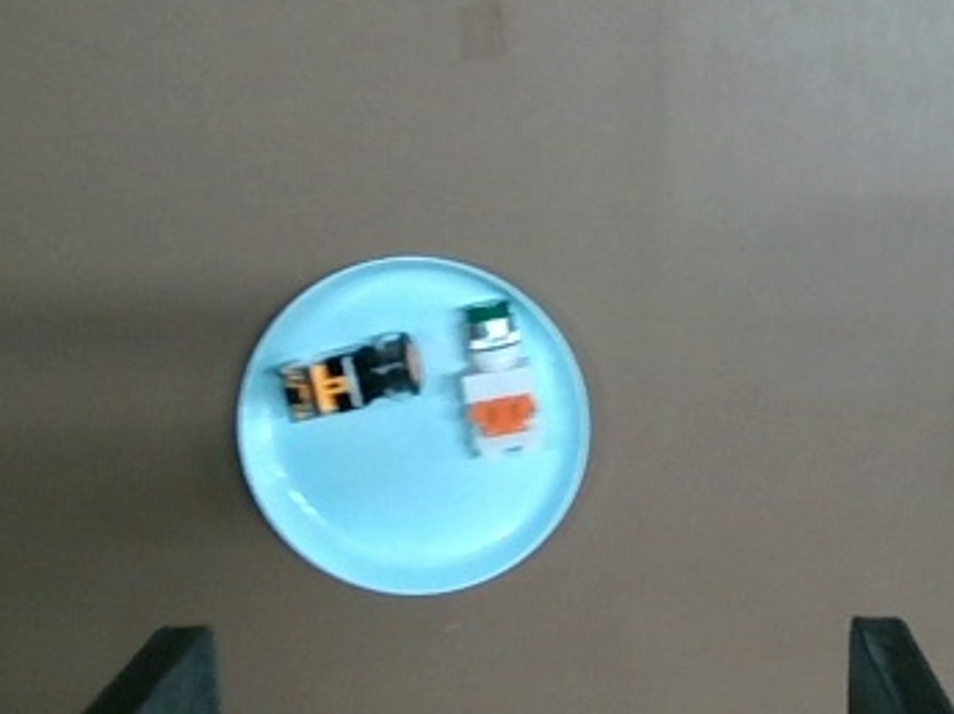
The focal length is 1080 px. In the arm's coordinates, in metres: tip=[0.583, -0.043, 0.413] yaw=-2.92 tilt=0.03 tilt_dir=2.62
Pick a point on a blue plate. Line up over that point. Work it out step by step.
Blue plate: at (380, 491)
Spot straight below the gripper: (570, 272)
Gap right in the picture: about -0.106 m
Gap up in the picture: about -0.117 m
Picture right, in the arm's axes = (cos(yaw), sin(yaw)) = (cos(-2.92), sin(-2.92)) = (-0.976, -0.220)
Picture up, in the arm's axes = (-sin(yaw), cos(yaw)) = (0.220, -0.976)
Move = gap right * picture right + gap up * picture up = -0.106 * (-0.976, -0.220) + (-0.117) * (0.220, -0.976) = (0.078, 0.138) m
Target = tip + move = (0.583, -0.043) + (0.078, 0.138) = (0.661, 0.095) m
Distance to move = sqrt(0.078^2 + 0.138^2) = 0.159 m
Lined up to begin with (within 0.02 m)? 0.159 >= 0.02, so no
